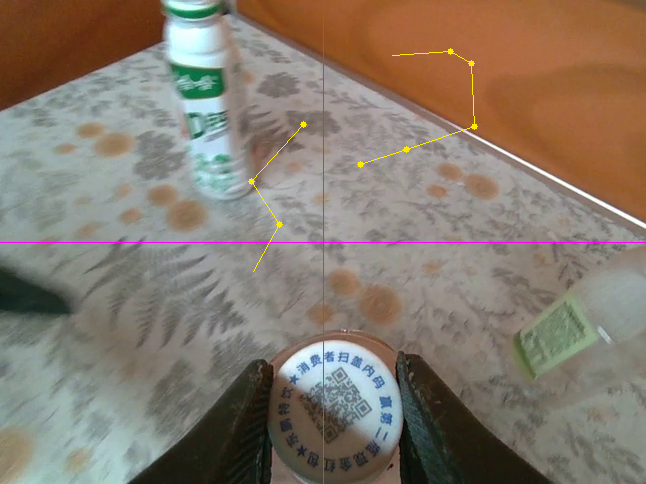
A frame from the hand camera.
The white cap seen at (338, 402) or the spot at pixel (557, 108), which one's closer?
the white cap seen at (338, 402)
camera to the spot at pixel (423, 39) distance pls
50.8 centimeters
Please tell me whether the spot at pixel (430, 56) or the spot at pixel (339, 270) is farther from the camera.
the spot at pixel (430, 56)
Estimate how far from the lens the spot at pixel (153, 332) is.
33.0 centimeters
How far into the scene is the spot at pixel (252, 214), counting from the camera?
41.0 centimeters
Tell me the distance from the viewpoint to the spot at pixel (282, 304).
35.3 centimeters
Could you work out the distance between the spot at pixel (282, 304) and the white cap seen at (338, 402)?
27.6 centimeters
